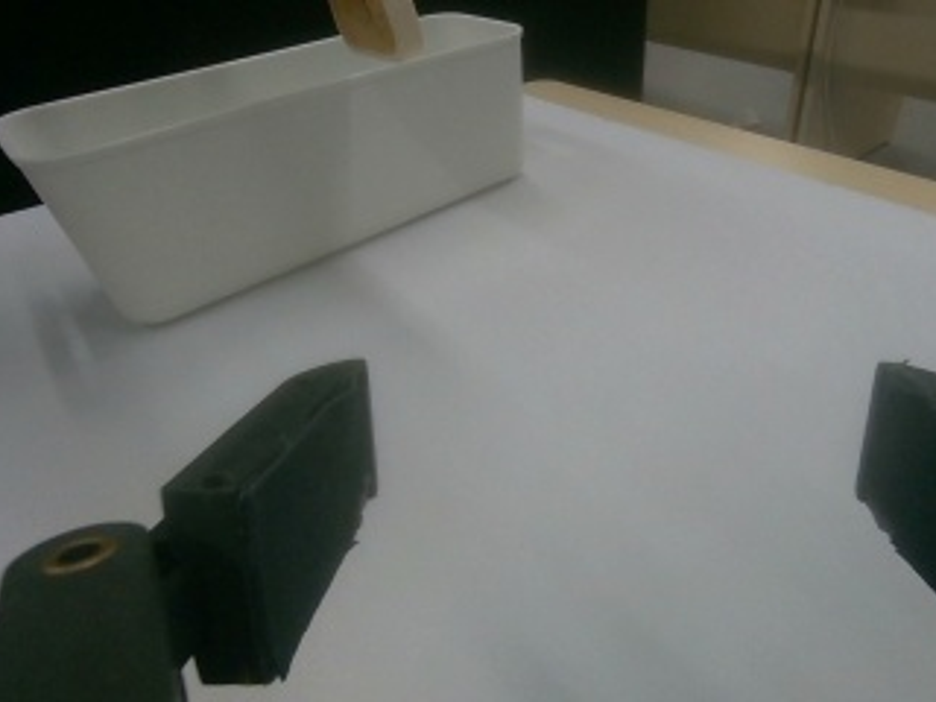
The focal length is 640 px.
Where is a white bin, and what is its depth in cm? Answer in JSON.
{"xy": [273, 162], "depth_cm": 32.5}
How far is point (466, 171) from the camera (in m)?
0.411
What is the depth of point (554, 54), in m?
1.178
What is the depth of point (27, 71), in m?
0.559
